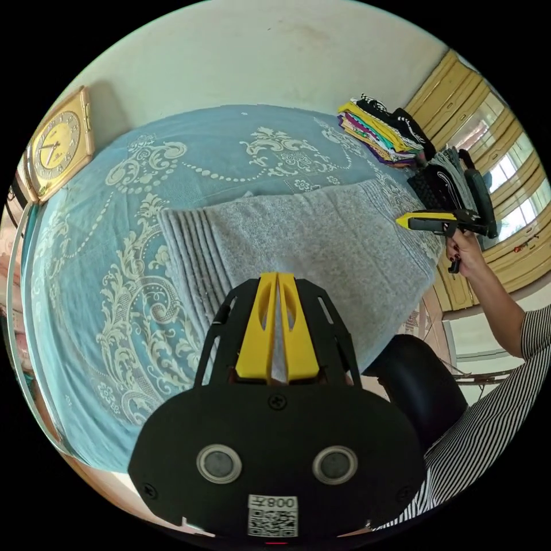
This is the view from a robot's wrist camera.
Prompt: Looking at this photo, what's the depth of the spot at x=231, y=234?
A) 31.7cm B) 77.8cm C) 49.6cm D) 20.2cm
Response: D)

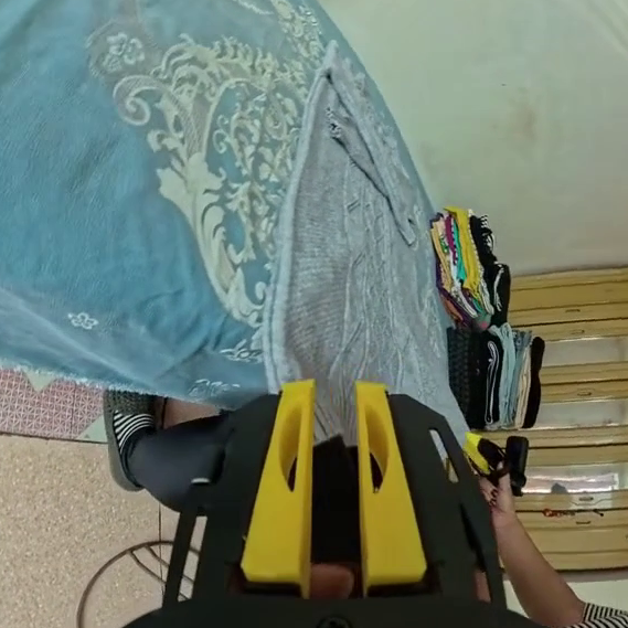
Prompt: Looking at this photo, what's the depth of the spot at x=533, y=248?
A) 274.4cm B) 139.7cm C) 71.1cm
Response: B)

